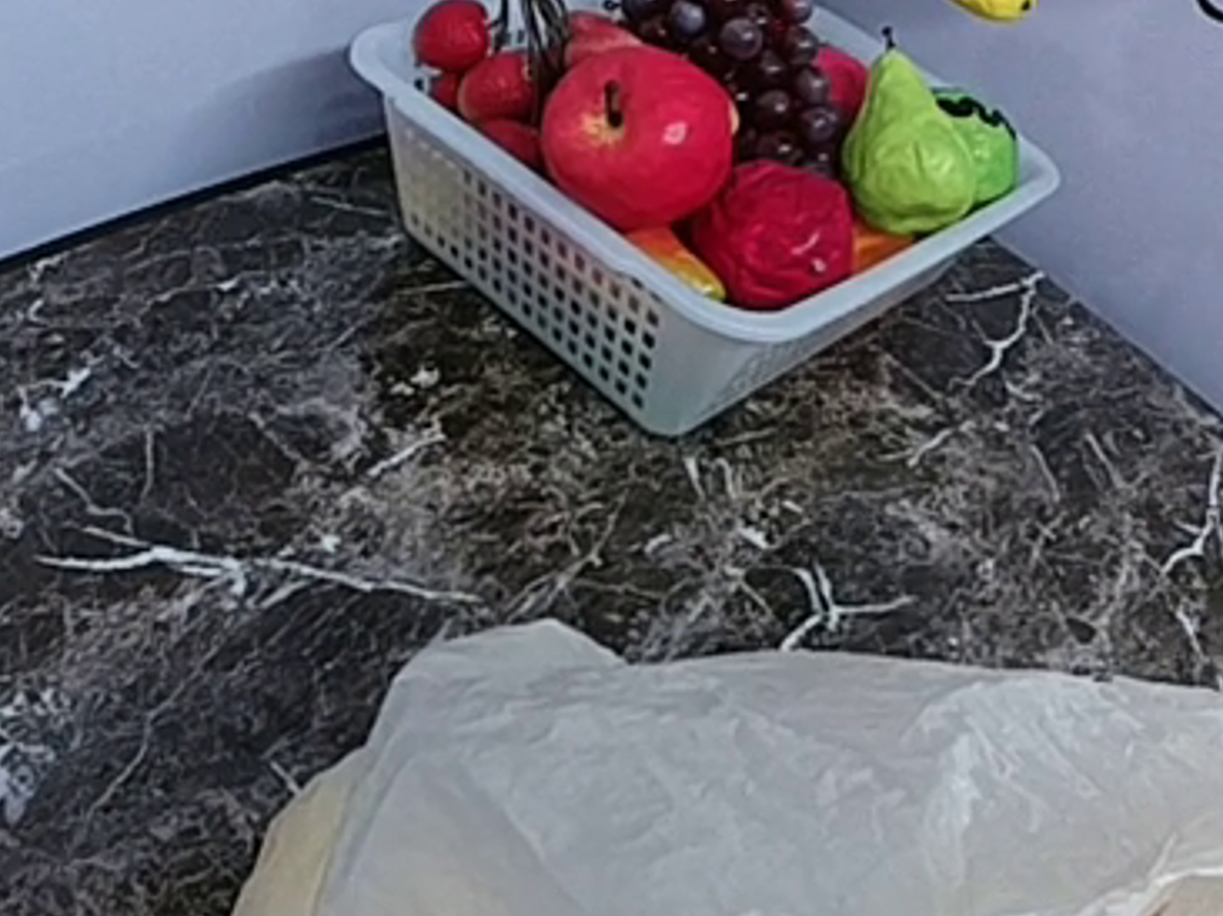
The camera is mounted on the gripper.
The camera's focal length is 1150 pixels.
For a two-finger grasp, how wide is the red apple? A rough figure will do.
75mm
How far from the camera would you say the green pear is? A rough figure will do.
505mm
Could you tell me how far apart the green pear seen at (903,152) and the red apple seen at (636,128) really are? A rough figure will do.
154mm
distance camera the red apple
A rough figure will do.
419mm
